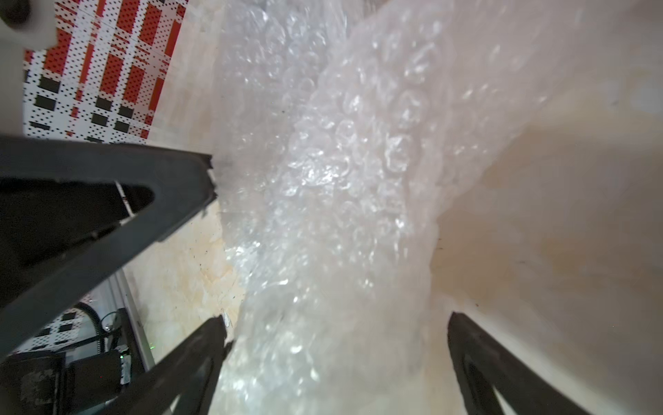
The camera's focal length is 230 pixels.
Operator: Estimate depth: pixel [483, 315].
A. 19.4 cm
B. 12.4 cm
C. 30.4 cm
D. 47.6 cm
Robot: B
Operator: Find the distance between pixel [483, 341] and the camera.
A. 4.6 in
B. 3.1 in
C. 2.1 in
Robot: B
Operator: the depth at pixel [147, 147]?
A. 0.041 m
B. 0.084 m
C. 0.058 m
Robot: B
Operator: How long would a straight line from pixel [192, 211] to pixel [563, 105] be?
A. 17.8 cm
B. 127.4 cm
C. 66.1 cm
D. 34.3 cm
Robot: A
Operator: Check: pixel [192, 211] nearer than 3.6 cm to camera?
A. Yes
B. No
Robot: B
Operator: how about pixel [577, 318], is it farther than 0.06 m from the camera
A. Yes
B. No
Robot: A
